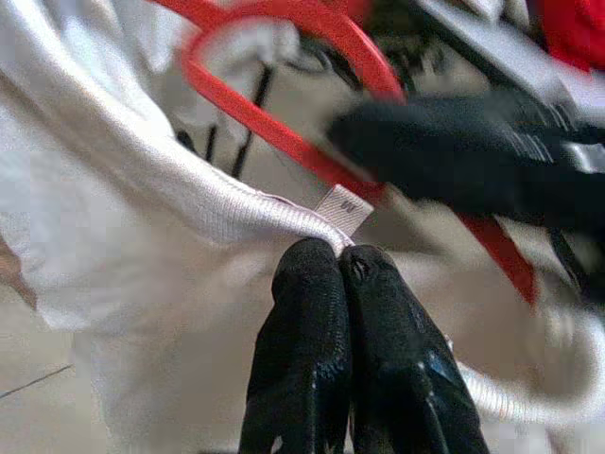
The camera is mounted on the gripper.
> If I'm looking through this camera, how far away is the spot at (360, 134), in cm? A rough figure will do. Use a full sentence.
The distance from the camera to the spot at (360, 134) is 10 centimetres.
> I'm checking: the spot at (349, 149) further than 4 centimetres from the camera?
Yes
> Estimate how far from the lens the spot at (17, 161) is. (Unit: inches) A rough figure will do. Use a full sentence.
The camera is separated from the spot at (17, 161) by 6 inches.
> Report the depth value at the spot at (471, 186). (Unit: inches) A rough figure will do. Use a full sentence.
The camera sees the spot at (471, 186) at a depth of 4 inches.
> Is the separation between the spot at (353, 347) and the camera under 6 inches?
Yes
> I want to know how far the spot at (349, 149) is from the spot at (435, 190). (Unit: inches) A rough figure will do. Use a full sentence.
The spot at (349, 149) and the spot at (435, 190) are 1 inch apart.
